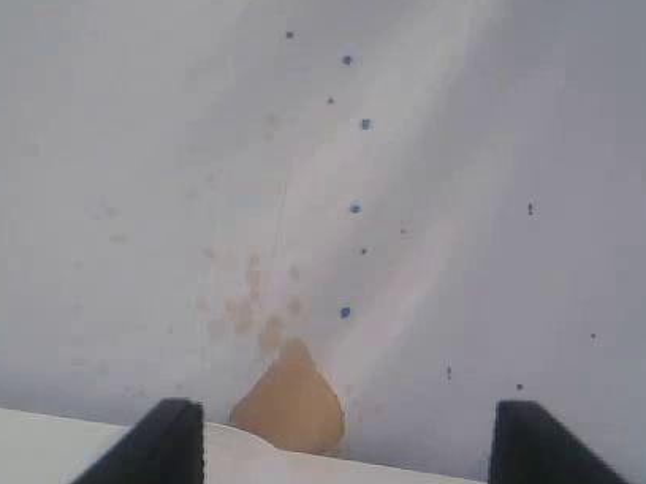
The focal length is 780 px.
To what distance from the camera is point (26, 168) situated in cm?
67.4

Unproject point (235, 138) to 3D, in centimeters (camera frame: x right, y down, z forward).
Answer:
(-7.7, -9.1, 68.2)

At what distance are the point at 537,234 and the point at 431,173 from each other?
118 mm

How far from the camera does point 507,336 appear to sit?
2.431 feet

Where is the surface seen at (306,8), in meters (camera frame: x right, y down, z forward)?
(-0.014, -0.200, 0.666)

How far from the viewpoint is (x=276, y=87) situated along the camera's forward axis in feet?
2.221

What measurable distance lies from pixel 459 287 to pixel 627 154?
0.196 metres

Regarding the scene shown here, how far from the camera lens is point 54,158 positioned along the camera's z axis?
2.211 feet

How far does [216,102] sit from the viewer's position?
675 mm

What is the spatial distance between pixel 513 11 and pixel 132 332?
1.455 feet

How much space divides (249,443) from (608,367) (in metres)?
0.352

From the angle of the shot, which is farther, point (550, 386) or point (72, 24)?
point (550, 386)

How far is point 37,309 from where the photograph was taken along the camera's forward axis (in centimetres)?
69.9

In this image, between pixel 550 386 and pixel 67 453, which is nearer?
pixel 67 453

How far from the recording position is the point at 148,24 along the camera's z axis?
65.8cm

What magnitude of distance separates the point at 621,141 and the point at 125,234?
45.6 centimetres

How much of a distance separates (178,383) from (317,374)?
128 mm

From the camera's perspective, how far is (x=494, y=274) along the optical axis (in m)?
0.728

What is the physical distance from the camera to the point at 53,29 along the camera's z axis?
0.652 m

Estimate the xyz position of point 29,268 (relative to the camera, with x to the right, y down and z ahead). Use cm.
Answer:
(-25.7, 2.3, 69.1)
